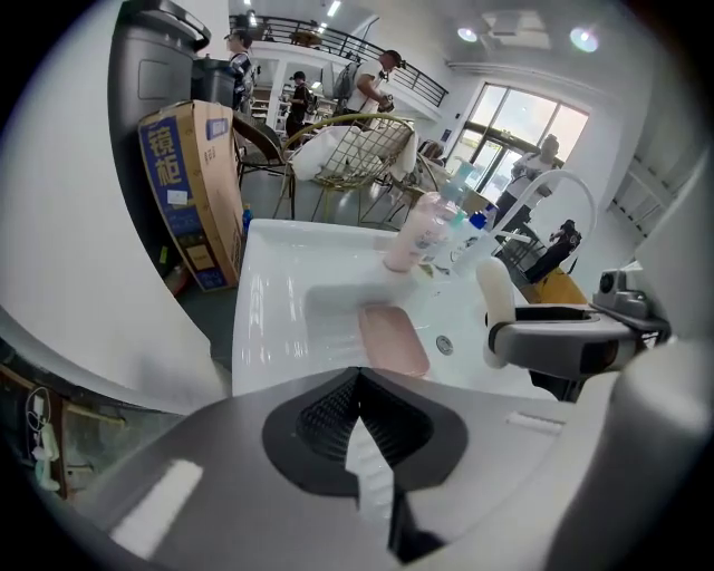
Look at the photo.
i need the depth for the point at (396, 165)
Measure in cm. It's about 61.0 centimetres away.
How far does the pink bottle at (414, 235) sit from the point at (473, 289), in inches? Looks like 12.8 inches.
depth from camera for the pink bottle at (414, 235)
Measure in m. The pink bottle at (414, 235) sits about 0.230 metres away.
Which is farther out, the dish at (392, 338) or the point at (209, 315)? Probably the point at (209, 315).
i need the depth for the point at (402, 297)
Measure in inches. Depth: 12.1 inches.
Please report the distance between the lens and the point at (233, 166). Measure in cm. Around 67.1 centimetres.
